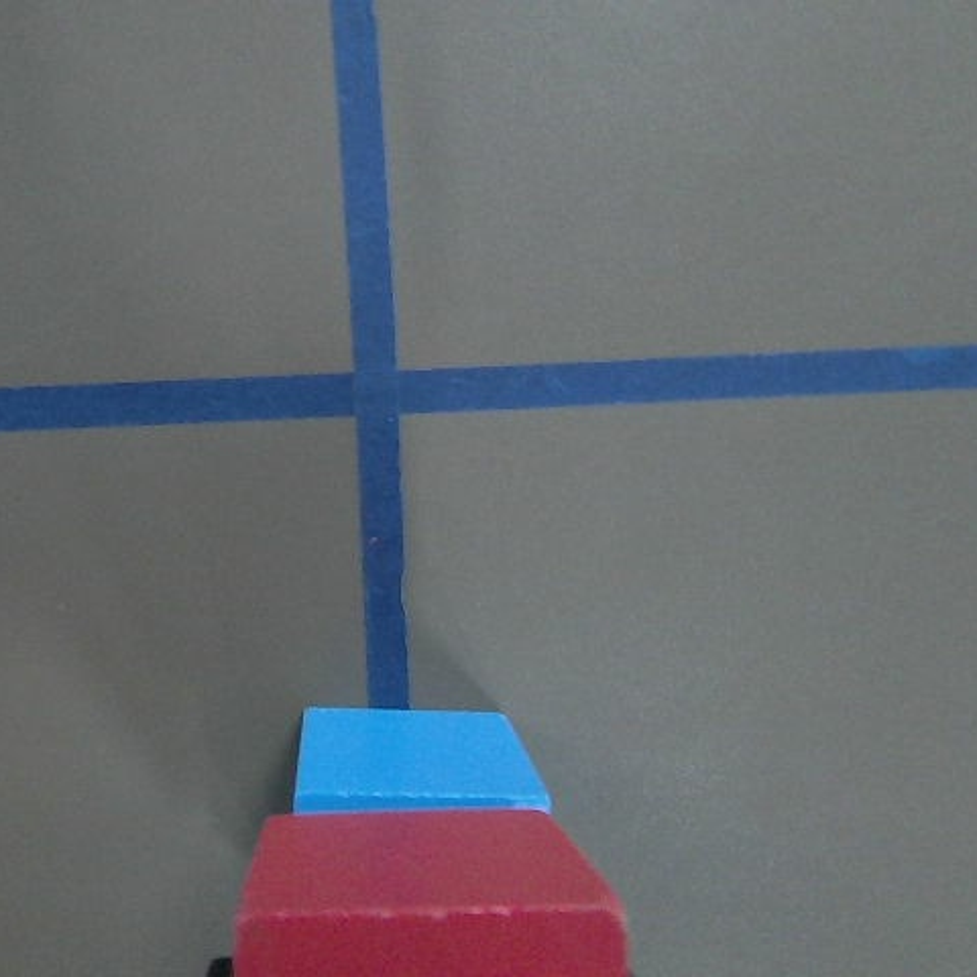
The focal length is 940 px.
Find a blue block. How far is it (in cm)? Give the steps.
Pixel: (365, 758)
Endpoints: (298, 761), (530, 761)
Size in the image = 530 - 298 = 232 px
Physical size ≈ 4.7 cm
Depth = focal length × physical size / size in the image = 940 × 4.7 / 232 = 19.0 cm
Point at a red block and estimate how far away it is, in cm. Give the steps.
Pixel: (401, 894)
Endpoints: (245, 893), (613, 893)
Size in the image = 613 - 245 = 368 px
Physical size ≈ 5.1 cm
Depth = focal length × physical size / size in the image = 940 × 5.1 / 368 = 13.0 cm
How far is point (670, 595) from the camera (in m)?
0.221
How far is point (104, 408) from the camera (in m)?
0.216
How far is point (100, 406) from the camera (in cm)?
21.6
